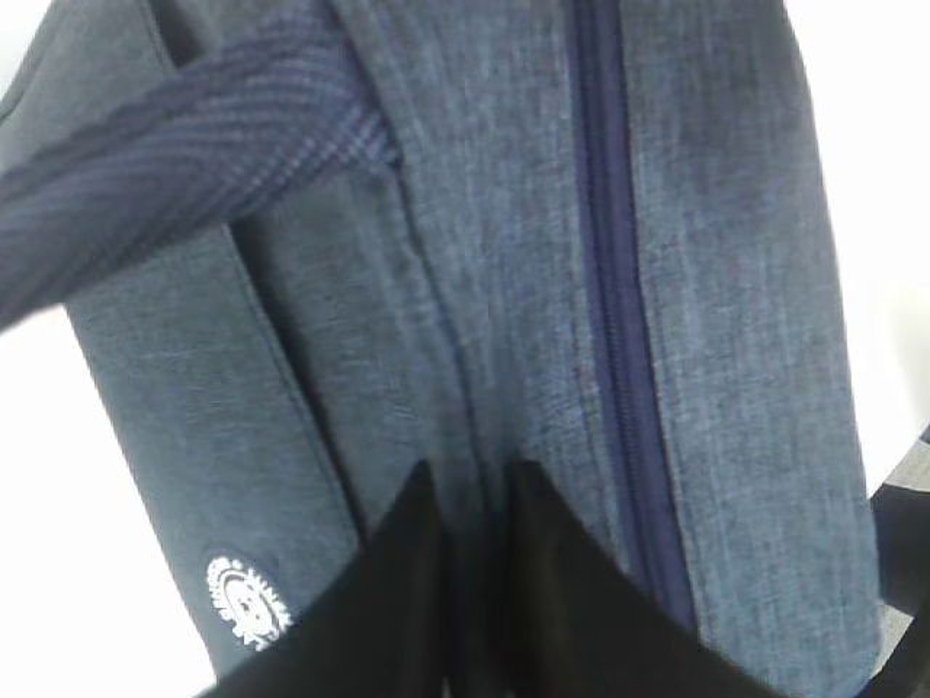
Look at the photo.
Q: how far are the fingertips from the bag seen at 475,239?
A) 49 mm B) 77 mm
A

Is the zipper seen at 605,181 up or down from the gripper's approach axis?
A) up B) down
A

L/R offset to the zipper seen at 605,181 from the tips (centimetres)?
Right 1.9 cm

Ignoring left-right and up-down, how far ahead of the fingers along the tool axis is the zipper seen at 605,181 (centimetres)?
1.0 cm

